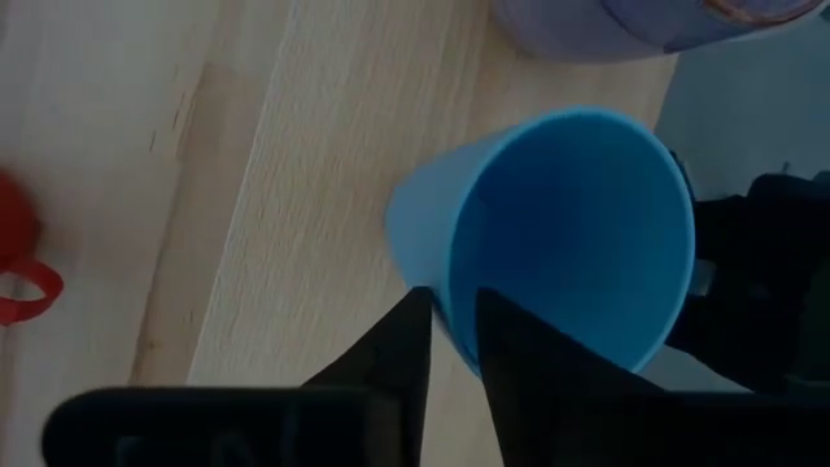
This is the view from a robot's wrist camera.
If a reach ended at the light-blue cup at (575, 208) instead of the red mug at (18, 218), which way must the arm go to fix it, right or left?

left

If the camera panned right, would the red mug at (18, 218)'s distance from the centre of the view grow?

yes

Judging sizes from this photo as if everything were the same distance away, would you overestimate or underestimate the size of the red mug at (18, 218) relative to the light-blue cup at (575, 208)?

underestimate

